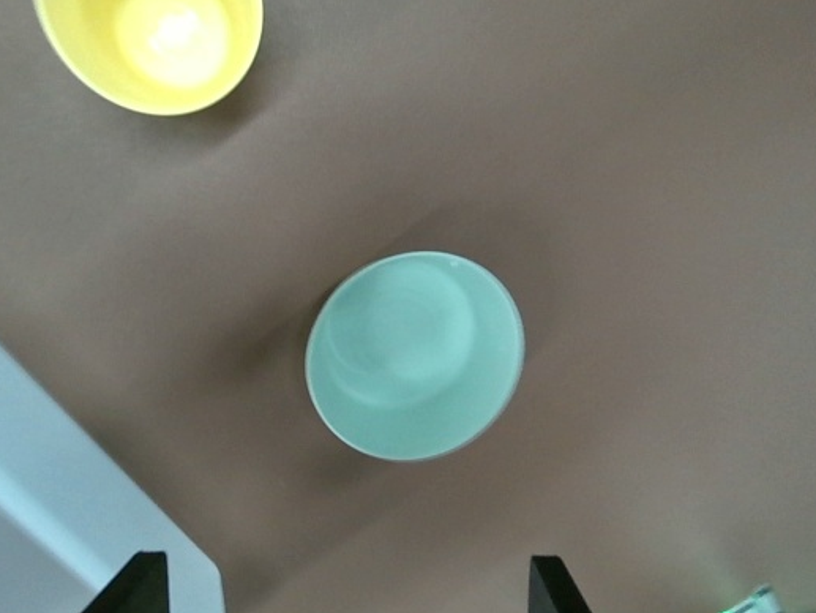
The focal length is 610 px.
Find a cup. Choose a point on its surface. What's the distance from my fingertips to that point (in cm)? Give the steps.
Where the fingertips would meet: at (351, 565), depth ~ 16.4 cm
Cup: at (158, 27), depth ~ 28.1 cm
Ahead = object depth - fingertip depth = 28.1 - 16.4 = 11.7 cm
Right of the fingertips ~ -9.7 cm
Down from the fingertips ~ -20.4 cm
Total distance = sqrt(ahead**2 + right**2 + down**2) = sqrt(11.7**2 + (-9.7)**2 + (-20.4)**2) = 25.4 cm
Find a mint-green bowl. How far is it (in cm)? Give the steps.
Position in the image: (414, 357)
Opposite edges: (306, 356), (523, 356)
Apparent size = 523 - 306 = 217 px
True size ~ 12.3 cm
Depth = focal length * true size / apparent size = 610 * 12.3 / 217 = 34.6 cm
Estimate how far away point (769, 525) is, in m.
0.50
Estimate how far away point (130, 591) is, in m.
0.13
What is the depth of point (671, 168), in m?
0.37
